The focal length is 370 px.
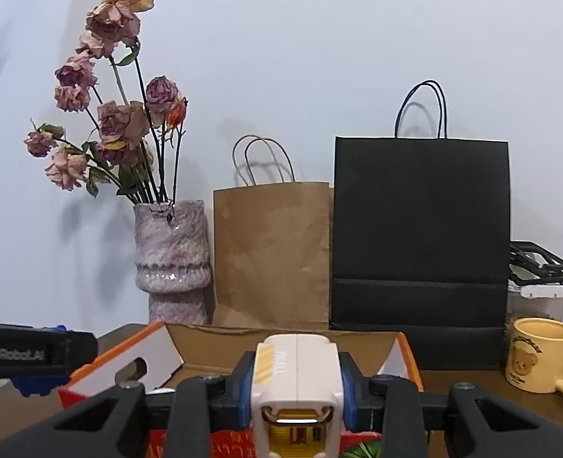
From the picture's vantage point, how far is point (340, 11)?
599 millimetres

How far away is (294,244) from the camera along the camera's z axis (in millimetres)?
582

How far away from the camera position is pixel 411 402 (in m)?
0.078

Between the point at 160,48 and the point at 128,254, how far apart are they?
1.463 ft

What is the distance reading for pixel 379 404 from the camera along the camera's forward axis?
0.291 feet

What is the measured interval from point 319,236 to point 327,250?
25 millimetres

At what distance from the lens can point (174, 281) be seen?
58.5 cm

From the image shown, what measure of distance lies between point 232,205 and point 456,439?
585 millimetres

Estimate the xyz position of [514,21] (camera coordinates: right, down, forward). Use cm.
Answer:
(41.5, -39.7, 50.9)

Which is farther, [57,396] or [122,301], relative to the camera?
[122,301]

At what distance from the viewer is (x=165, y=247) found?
1.909ft

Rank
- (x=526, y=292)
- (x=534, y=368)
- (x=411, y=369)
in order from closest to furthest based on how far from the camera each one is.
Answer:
1. (x=411, y=369)
2. (x=534, y=368)
3. (x=526, y=292)

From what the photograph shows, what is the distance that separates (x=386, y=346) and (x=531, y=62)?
555 millimetres

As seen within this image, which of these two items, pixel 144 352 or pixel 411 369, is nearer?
pixel 411 369

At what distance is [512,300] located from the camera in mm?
454

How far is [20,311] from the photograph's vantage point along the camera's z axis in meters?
0.890

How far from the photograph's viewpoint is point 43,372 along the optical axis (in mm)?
125

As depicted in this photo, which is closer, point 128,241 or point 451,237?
point 451,237

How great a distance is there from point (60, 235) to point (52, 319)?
0.767 feet

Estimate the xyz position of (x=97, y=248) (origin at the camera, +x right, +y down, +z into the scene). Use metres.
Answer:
(-0.419, 0.034, 0.779)

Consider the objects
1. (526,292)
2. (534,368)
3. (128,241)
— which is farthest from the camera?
(128,241)

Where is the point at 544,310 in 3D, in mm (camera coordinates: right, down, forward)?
(384, 109, 438)

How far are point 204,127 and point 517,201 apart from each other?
22.72 inches
